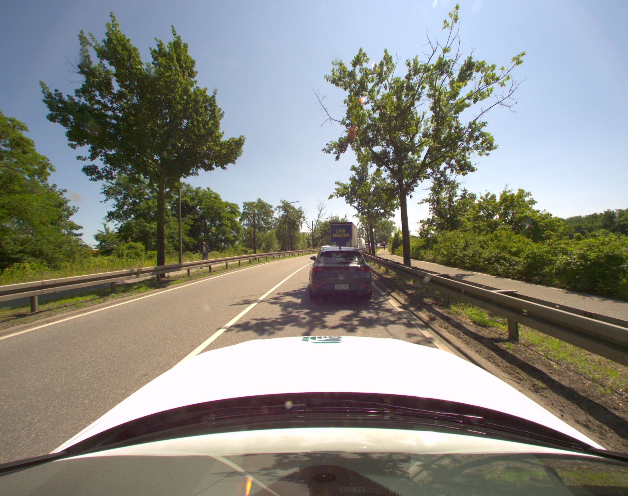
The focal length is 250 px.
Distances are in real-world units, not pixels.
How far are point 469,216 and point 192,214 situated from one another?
3554 centimetres

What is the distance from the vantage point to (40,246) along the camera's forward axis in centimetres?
1644

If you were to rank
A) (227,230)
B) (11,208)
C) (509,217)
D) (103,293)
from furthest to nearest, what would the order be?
(227,230) > (11,208) > (509,217) > (103,293)

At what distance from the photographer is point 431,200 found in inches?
779

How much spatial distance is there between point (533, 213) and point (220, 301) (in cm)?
1452

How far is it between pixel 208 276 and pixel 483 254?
40.0 feet

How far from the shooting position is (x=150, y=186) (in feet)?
41.1

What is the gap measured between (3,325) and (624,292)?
1240cm

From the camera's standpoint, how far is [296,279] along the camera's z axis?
10.7 m

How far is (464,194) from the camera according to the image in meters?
24.4

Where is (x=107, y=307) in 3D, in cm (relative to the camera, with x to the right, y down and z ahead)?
(-512, 146, 625)

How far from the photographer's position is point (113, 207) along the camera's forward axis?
2743 cm

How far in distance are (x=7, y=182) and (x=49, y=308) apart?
16.7m

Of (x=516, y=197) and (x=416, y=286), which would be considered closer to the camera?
(x=416, y=286)

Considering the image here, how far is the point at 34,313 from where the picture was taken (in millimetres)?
5631

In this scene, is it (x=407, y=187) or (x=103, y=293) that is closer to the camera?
(x=103, y=293)

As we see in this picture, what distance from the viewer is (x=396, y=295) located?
675 cm

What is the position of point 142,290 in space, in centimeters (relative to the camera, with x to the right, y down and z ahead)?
(-562, 137, 819)

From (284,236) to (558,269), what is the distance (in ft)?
141

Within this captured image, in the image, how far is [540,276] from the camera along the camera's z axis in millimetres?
7074

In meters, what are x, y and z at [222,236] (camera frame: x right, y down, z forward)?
(-14.17, -1.71, 38.16)

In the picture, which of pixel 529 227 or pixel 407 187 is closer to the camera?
pixel 407 187

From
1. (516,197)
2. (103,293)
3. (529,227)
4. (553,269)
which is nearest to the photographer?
(553,269)
